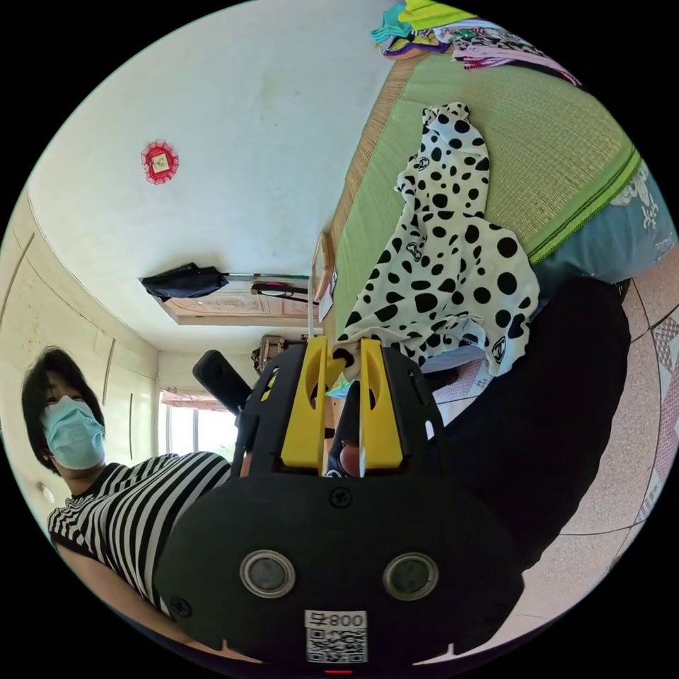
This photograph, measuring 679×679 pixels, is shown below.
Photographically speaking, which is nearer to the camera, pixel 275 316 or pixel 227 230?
pixel 227 230

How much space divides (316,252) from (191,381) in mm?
3581

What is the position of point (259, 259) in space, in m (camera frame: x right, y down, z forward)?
(-0.732, -0.757, 1.595)

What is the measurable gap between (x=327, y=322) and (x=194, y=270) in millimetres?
1376

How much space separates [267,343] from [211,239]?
75.29 inches

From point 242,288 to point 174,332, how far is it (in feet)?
6.281

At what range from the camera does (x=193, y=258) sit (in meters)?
1.415

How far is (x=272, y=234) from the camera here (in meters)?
1.363

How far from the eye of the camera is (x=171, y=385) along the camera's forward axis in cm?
309.5

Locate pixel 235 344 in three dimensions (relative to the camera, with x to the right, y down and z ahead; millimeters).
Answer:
(-1942, -3, 3320)

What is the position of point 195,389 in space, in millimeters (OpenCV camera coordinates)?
(-2870, 881, 3231)

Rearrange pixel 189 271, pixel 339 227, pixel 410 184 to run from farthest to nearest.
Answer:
pixel 189 271, pixel 339 227, pixel 410 184

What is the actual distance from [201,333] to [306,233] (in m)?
2.584

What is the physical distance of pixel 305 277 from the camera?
187.9 centimetres

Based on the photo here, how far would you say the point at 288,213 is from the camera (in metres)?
1.205

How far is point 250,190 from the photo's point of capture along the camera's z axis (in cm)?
98.2

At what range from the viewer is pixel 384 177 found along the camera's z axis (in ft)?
1.872

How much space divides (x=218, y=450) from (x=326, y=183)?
14.671 ft

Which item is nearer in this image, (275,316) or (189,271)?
(189,271)

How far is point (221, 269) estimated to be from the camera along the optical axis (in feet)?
5.371

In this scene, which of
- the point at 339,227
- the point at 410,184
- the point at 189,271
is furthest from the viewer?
the point at 189,271

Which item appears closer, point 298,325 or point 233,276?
point 233,276

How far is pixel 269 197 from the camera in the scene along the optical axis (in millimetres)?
1062
